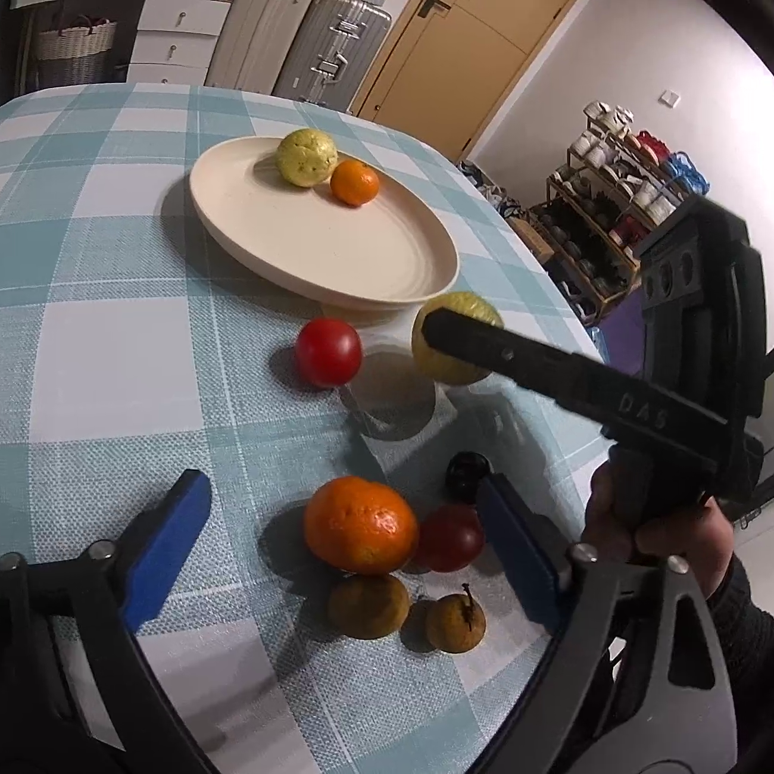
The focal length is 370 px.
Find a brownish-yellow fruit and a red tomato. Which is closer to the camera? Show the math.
Brownish-yellow fruit: pixel (364, 605), depth ~ 11.7 cm
Red tomato: pixel (328, 348), depth ~ 17.4 cm
Depths: 11.7 < 17.4
Closer: brownish-yellow fruit
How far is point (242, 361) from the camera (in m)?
0.180
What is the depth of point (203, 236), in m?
0.218
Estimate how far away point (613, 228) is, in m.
1.348
